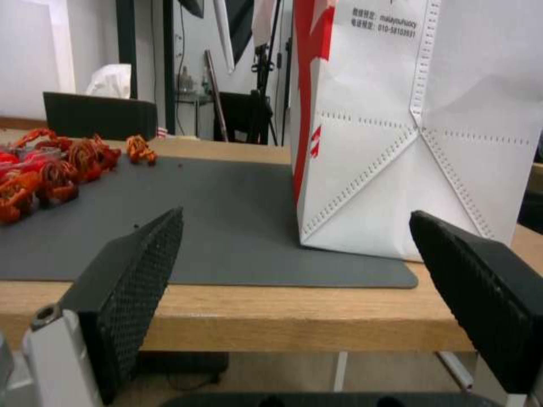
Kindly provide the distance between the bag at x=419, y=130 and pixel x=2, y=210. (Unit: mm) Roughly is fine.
387

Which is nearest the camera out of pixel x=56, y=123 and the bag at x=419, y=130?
bag at x=419, y=130

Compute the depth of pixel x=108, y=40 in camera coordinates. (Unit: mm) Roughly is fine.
904

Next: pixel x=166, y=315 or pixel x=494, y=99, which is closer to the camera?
pixel x=166, y=315

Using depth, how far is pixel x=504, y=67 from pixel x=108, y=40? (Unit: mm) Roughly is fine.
1051

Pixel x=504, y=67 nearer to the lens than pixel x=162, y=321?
No.

